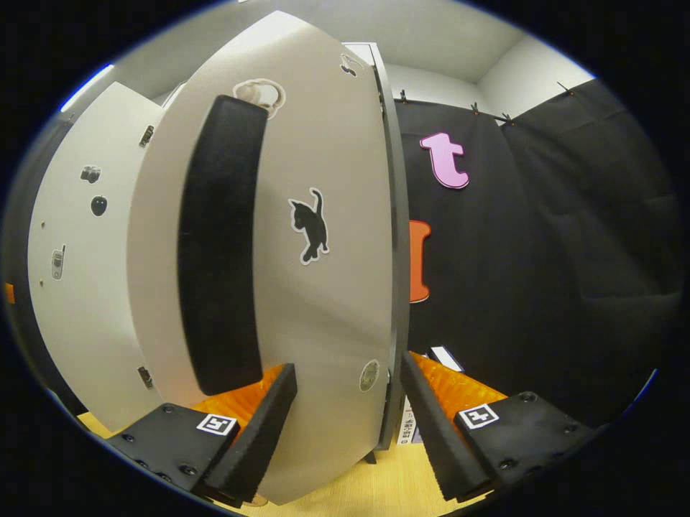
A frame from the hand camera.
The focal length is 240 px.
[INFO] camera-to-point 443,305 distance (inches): 27.9
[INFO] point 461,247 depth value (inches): 28.5
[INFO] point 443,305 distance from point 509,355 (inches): 17.3
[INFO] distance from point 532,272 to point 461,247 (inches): 14.6
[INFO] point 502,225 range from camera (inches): 28.6
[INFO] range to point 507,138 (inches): 29.9
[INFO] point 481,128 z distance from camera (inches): 30.6
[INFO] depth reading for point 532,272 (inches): 27.6
